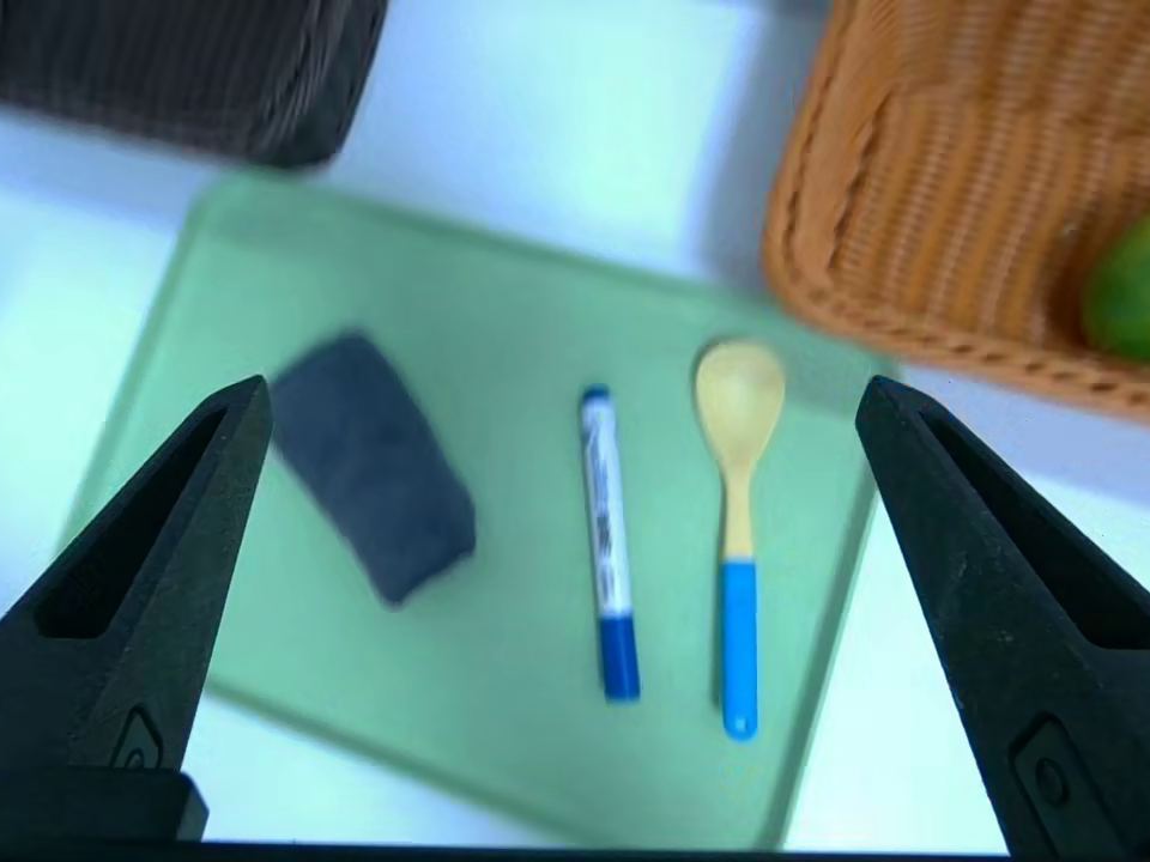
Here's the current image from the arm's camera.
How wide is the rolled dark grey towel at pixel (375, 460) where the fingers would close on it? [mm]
64 mm
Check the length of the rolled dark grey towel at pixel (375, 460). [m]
0.121 m
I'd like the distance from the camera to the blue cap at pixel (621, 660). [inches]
13.9 in
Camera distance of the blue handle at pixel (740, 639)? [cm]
34.4 cm
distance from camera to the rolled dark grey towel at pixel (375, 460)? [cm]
35.2 cm
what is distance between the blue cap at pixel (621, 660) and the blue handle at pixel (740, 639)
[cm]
5.4 cm
